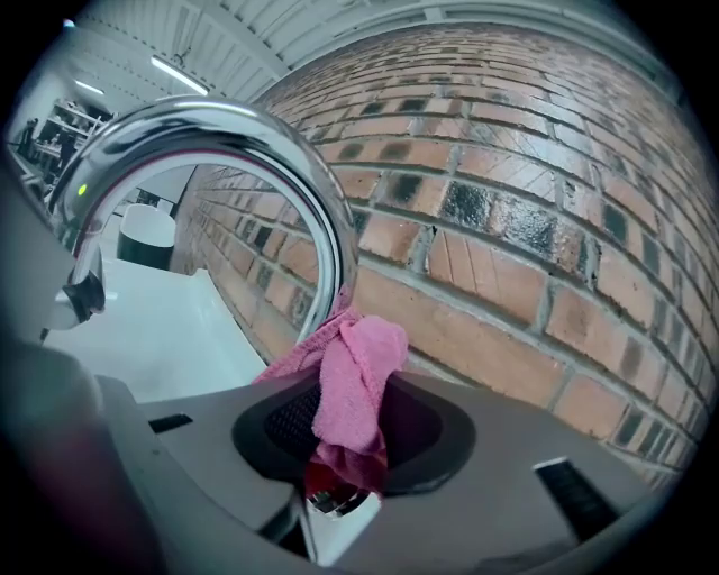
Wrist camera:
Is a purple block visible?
no

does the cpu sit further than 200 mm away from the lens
no cpu in view

